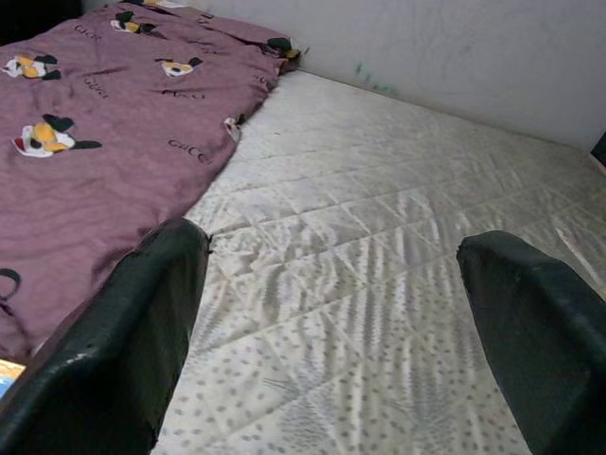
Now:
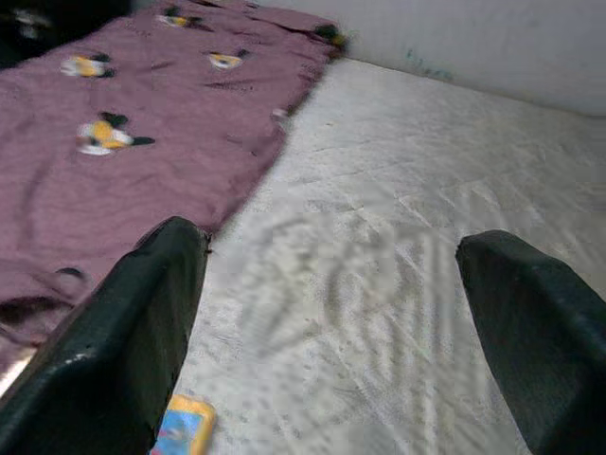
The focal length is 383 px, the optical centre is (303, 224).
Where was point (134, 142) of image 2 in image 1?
[79, 146]
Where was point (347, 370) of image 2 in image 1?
[282, 363]
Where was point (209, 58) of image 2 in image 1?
[162, 65]
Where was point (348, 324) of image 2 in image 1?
[286, 321]
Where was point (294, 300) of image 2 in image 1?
[234, 299]
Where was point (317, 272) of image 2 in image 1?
[259, 273]
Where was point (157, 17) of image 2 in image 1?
[108, 21]
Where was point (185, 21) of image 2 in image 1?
[137, 27]
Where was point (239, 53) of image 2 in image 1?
[192, 61]
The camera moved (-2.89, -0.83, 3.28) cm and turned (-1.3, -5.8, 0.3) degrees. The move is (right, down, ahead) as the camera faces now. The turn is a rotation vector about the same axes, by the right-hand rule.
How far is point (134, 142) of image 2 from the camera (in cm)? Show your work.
Same point in image 1: (79, 146)
Lens distortion: small
Corrected for the turn = (79, 146) rotated by (1.3, 5.8, -0.3) degrees = (127, 142)
Disparity in x = 127 - 134 = -7 px, too small to triangulate
Estimated depth: about 69.9 cm
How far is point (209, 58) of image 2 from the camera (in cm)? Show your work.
Same point in image 1: (162, 65)
Lens distortion: small
Corrected for the turn = (162, 65) rotated by (1.3, 5.8, -0.3) degrees = (203, 61)
Disparity in x = 203 - 209 = -6 px, too small to triangulate
Estimated depth: about 101.4 cm
